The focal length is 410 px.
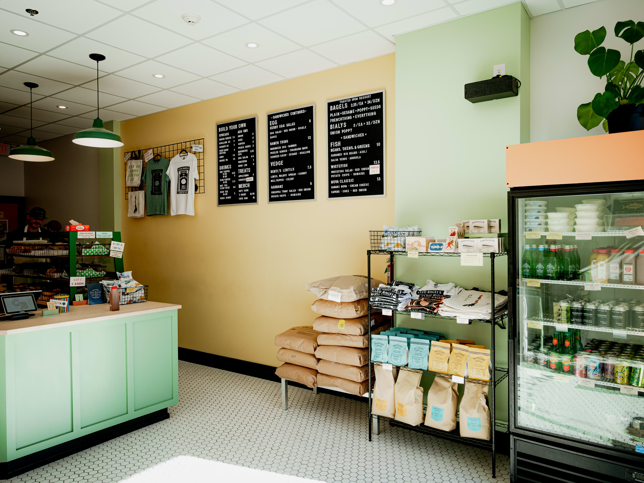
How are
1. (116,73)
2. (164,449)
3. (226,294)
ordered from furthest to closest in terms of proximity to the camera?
(226,294), (116,73), (164,449)

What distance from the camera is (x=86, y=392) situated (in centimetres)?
320

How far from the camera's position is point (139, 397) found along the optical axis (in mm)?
3529

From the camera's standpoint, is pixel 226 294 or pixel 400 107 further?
pixel 226 294

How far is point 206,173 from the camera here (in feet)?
17.7

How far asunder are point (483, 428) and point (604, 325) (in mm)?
1046

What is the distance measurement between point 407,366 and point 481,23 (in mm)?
2742

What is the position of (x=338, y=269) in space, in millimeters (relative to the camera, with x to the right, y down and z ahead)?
(174, 300, 4297)

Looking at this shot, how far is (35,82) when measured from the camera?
15.3 feet

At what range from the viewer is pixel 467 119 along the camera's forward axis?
3.29m

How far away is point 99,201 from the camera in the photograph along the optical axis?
6.66 m

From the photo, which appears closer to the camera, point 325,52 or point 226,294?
point 325,52

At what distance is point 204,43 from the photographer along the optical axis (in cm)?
370

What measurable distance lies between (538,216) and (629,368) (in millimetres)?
1016

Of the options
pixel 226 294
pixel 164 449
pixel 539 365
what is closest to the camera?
pixel 539 365

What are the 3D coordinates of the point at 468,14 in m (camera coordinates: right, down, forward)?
(1.16, -1.81, 3.24)

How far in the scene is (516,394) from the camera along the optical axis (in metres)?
2.61

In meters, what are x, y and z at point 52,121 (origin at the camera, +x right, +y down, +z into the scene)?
(-4.12, -1.84, 6.23)

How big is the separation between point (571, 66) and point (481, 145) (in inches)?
35.4

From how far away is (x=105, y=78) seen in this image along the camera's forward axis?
4559 millimetres

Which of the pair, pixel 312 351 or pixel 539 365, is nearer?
pixel 539 365

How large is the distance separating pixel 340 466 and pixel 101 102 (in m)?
5.21

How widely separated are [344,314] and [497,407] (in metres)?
1.40
